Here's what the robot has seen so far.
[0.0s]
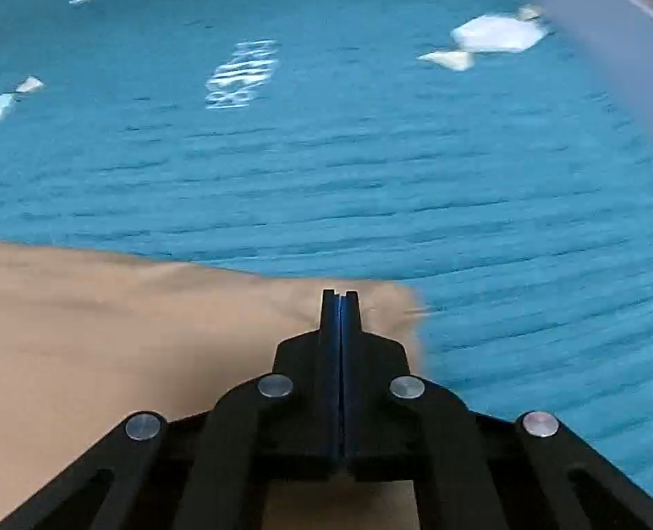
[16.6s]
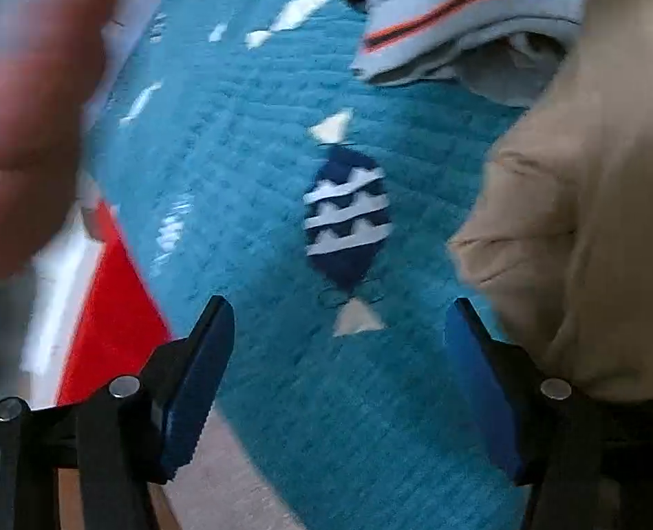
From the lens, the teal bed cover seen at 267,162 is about 34 centimetres away.
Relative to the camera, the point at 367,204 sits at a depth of 25 centimetres.
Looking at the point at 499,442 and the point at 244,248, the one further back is the point at 244,248.
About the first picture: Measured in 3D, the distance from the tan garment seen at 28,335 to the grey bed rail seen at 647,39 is 41 centimetres.
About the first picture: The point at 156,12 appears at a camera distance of 36 centimetres.
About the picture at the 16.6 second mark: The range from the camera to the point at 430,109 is 24 centimetres.
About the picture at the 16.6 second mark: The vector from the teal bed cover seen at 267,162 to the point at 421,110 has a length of 15 centimetres.
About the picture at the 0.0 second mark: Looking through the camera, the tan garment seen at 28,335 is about 15 centimetres away.
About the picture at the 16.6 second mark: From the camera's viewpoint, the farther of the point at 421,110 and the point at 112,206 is the point at 112,206.
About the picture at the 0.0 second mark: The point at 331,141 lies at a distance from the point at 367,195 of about 4 centimetres.
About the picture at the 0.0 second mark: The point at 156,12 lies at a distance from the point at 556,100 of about 38 centimetres.
